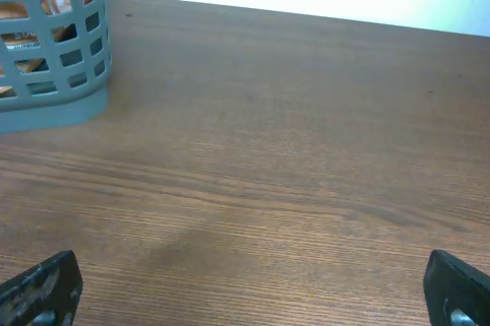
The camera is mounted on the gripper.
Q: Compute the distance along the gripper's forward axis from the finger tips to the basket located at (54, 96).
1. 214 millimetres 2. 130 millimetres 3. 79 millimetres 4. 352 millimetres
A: 1. 214 millimetres
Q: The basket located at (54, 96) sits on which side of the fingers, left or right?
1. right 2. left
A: 2. left
